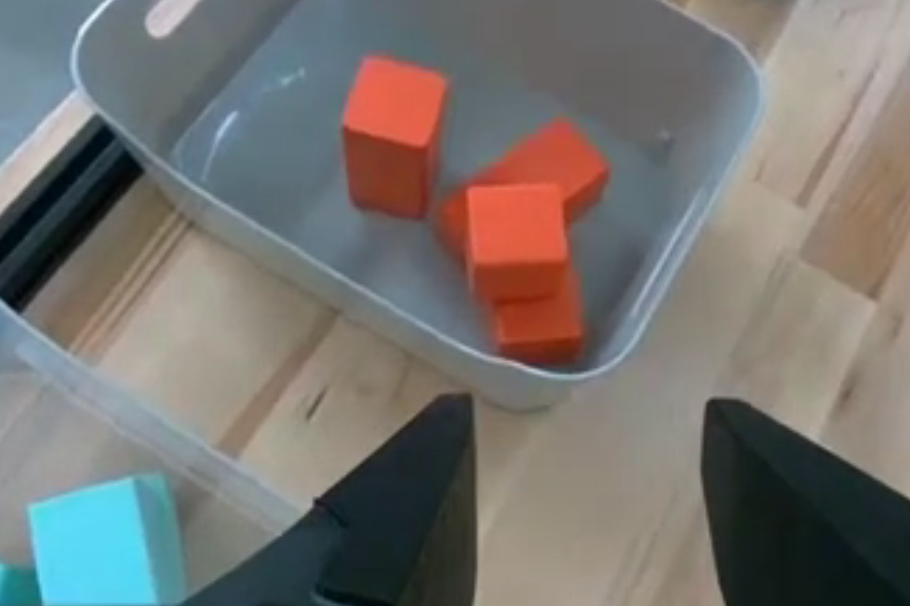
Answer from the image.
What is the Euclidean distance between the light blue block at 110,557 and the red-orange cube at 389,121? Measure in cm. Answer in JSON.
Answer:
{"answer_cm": 15.5}
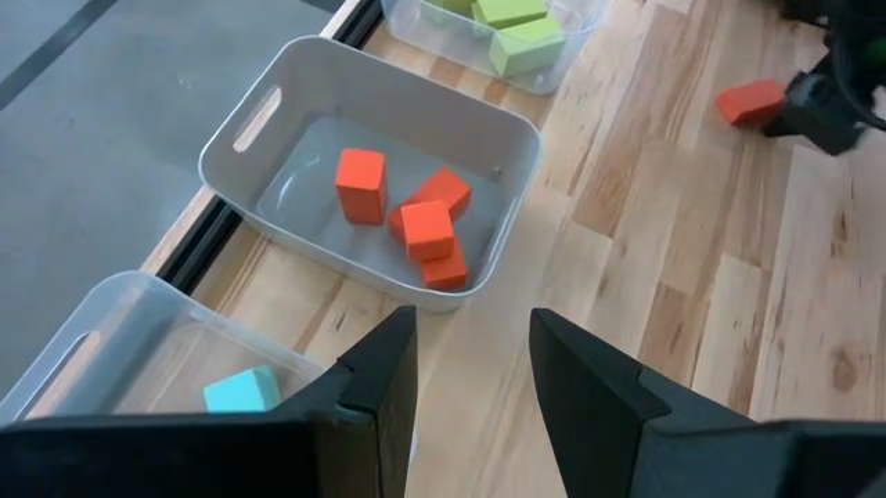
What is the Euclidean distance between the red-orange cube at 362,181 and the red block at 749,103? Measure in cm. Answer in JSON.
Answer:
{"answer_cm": 36.8}
